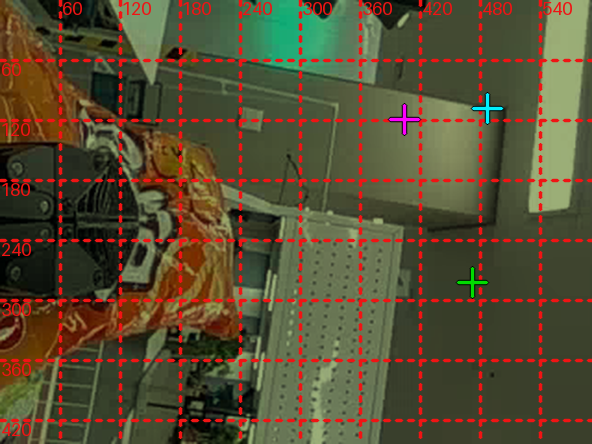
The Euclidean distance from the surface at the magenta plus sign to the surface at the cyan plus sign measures 2 feet.
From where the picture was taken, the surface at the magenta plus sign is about 8 feet away.
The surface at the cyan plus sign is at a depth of 8 feet.
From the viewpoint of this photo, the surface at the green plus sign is 8 feet away.
